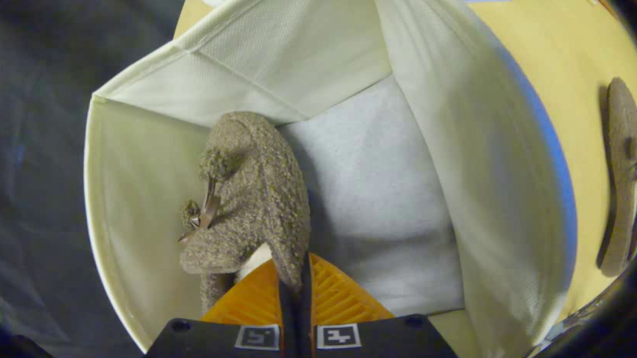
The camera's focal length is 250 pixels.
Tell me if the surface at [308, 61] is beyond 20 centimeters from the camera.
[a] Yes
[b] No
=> [b] No
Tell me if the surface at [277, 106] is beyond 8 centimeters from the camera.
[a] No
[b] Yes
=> [b] Yes
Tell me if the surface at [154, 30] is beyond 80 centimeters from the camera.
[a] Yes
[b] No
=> [b] No
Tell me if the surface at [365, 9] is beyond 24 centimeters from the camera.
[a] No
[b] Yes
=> [a] No
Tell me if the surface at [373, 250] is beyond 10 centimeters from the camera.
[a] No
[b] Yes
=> [b] Yes
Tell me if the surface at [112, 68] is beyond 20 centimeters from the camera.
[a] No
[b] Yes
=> [b] Yes
